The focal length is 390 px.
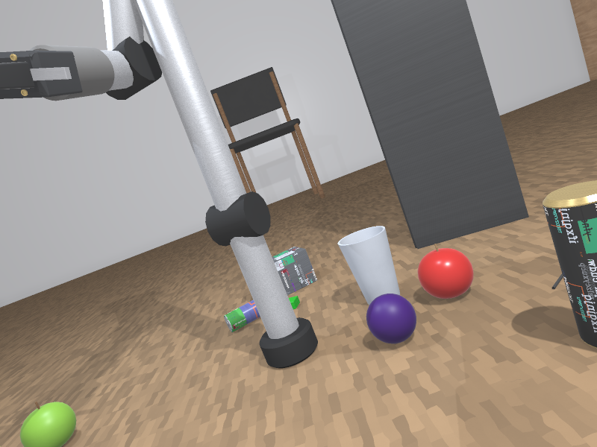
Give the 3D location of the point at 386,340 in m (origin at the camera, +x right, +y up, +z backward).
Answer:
(0.098, -0.132, -0.436)

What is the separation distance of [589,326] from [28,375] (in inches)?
42.34

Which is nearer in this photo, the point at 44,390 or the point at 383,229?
the point at 383,229

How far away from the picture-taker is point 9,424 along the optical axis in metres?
0.653

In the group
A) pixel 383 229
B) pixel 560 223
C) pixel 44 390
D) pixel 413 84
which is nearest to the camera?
pixel 560 223

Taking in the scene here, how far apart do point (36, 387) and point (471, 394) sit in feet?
2.758

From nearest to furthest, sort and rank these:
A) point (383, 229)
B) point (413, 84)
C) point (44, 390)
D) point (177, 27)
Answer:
point (177, 27) → point (383, 229) → point (413, 84) → point (44, 390)

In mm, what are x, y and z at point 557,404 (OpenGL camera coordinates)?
(192, -134, -288)

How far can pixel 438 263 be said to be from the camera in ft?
1.596

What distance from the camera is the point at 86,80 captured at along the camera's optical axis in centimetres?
37.8

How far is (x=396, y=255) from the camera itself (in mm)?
756

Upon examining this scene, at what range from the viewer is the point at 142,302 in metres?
1.225

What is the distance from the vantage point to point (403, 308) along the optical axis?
431mm

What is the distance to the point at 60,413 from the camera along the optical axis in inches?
19.83

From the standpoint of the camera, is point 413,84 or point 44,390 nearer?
point 413,84

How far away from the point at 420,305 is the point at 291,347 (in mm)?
181

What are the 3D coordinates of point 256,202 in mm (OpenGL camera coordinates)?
(-52, 26, -483)

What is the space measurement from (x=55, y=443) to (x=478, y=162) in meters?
0.758

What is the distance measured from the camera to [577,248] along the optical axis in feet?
0.996

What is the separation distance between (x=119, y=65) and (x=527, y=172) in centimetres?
97.6

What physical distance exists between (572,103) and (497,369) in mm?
2324

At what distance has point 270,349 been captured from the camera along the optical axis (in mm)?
487

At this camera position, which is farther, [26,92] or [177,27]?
[177,27]
